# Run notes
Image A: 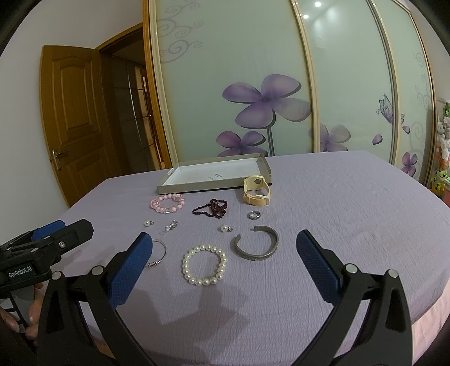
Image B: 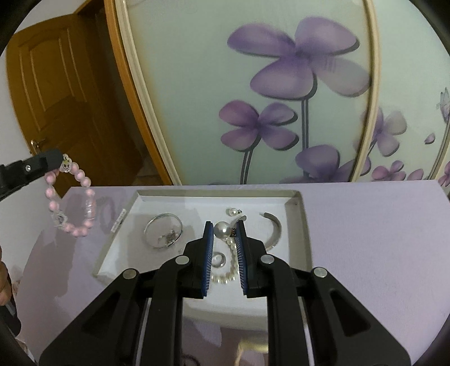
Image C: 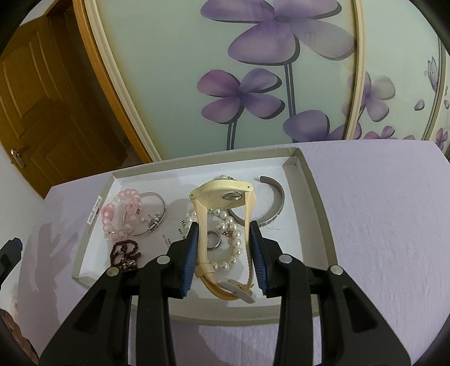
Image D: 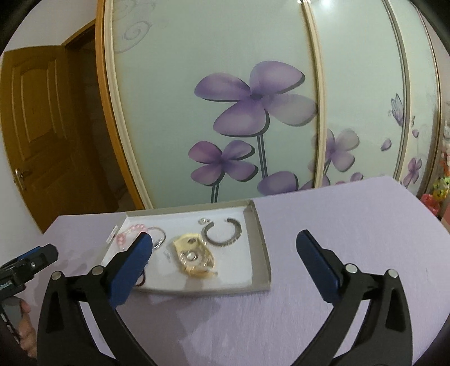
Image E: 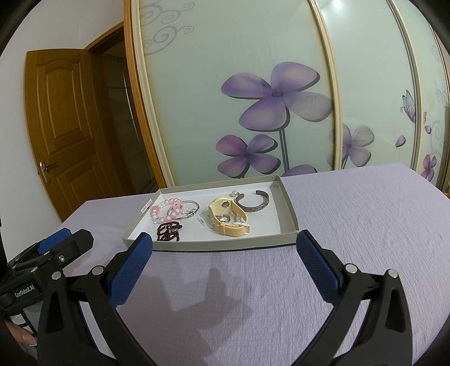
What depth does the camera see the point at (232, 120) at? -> roughly 687 mm
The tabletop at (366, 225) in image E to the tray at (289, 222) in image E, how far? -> roughly 140 mm
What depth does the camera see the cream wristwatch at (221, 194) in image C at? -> roughly 122 mm
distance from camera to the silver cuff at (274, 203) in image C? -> roughly 190 mm
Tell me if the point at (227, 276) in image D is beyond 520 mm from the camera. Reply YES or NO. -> NO
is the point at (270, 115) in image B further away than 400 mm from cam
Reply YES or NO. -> YES
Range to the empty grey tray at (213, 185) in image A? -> roughly 421 mm
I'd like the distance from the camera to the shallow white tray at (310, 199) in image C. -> roughly 174 mm
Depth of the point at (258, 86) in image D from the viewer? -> roughly 564 mm
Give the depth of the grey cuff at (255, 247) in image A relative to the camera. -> roughly 240 mm
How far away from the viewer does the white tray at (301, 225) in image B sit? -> roughly 217 mm
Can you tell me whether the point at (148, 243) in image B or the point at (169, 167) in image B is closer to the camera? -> the point at (148, 243) in image B
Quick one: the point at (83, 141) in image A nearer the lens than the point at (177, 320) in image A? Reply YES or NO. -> NO
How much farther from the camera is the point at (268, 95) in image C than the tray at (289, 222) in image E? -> 239 mm
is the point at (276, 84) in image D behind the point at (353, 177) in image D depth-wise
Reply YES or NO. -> NO
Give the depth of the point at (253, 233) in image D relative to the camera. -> roughly 295 mm
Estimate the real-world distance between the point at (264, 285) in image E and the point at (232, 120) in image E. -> roughly 636 mm
